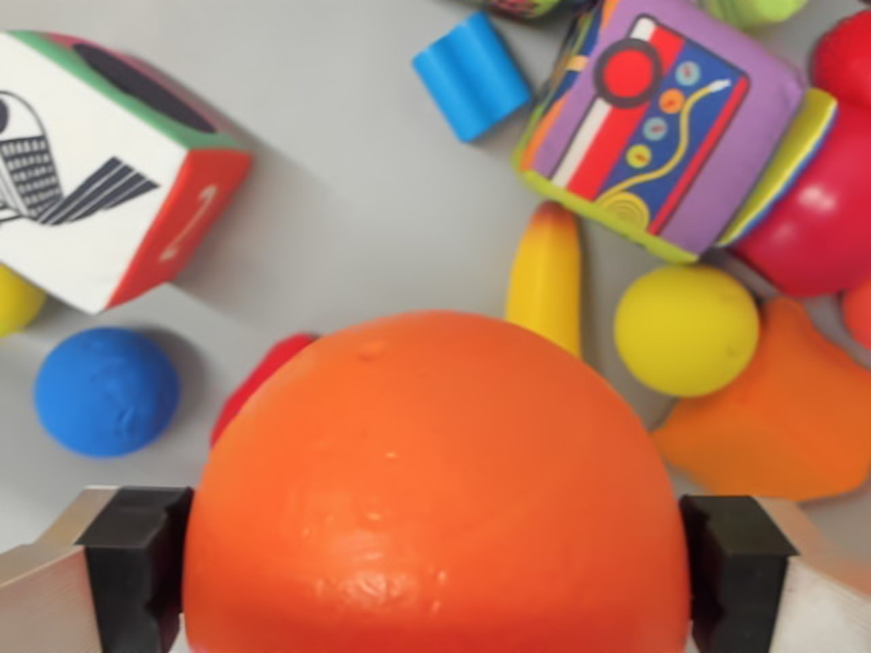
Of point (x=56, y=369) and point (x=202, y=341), point (x=56, y=369) is higher.
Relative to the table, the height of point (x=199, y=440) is 0.000 m.
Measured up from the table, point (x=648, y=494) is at 0.258 m.
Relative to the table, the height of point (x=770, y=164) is 0.068 m.
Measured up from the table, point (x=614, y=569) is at 0.269 m.
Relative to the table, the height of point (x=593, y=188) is 0.078 m.
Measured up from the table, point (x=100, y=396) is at 0.056 m.
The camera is 0.339 m above the table.
